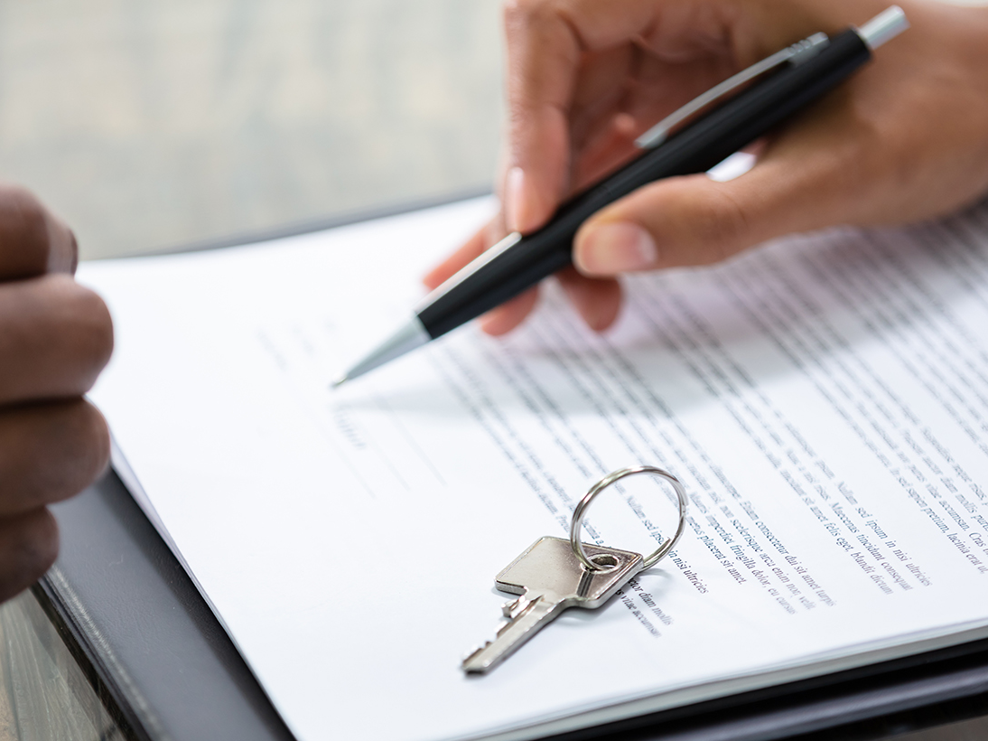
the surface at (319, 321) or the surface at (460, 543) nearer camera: The surface at (460, 543)
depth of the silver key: 324 mm
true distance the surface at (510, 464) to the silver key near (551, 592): 45 mm
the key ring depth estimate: 334 mm
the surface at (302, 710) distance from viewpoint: 304 mm
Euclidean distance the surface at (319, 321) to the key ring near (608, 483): 105 mm
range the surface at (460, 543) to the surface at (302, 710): 54 mm
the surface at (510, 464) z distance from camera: 364 mm
